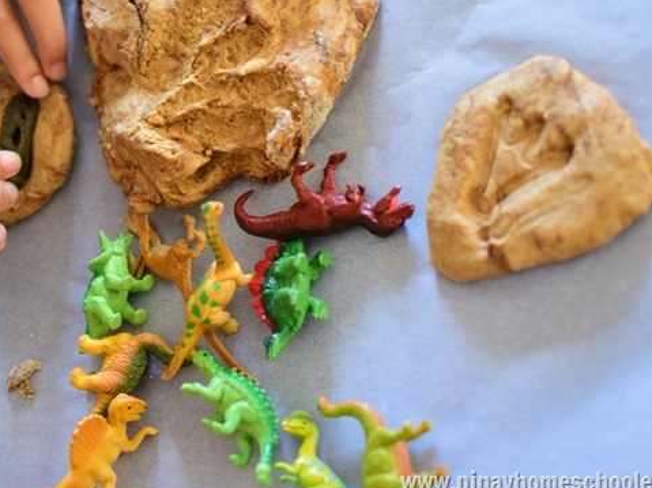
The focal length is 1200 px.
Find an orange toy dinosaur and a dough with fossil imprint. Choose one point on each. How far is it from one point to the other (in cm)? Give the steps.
Orange toy dinosaur: at (117, 364), depth ≈ 45.4 cm
Dough with fossil imprint: at (218, 21), depth ≈ 46.7 cm
Difference in the image plane ≈ 13.7 cm
Depth difference = 46.7 - 45.4 = 1.3 cm
Distance = sqrt(difference in the image plane^2 + depth difference^2) = sqrt(13.7^2 + 1.3^2) = 13.8 cm
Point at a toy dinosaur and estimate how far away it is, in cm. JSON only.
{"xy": [326, 208], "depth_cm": 44.0}
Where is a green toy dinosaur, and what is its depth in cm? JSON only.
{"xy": [237, 412], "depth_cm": 42.5}
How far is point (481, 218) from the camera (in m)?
0.420
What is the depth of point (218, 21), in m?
0.467
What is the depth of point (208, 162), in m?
0.469
